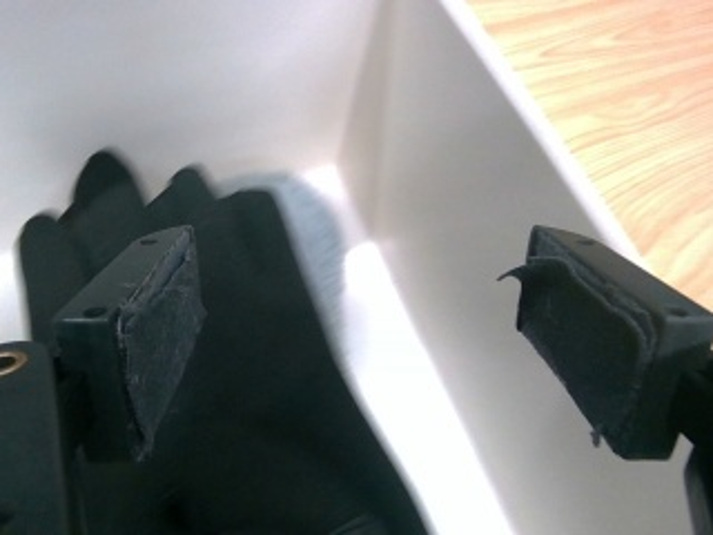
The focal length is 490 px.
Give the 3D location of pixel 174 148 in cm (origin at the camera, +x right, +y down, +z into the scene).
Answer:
(-9.0, -5.9, 23.3)

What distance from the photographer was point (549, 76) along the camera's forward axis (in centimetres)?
37.2

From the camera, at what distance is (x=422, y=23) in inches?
7.39

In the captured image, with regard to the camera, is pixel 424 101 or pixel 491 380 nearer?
pixel 424 101

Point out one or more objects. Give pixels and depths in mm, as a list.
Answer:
- glove (259, 391): 198 mm
- bin wall (435, 224): 226 mm

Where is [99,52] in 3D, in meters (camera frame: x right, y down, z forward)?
(-0.097, -0.081, 0.175)

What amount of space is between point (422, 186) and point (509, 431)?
11.9 cm

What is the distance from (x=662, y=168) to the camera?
35.4 cm

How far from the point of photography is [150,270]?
3.24 inches

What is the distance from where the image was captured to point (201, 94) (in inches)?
8.31

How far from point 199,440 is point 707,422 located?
167 mm

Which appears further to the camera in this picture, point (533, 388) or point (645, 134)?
point (645, 134)

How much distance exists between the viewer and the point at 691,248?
1.074 ft

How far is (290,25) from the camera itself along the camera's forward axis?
19.8cm

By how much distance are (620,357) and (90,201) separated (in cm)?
23.6

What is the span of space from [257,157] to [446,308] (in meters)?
0.129

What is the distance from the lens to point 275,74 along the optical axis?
8.56 inches
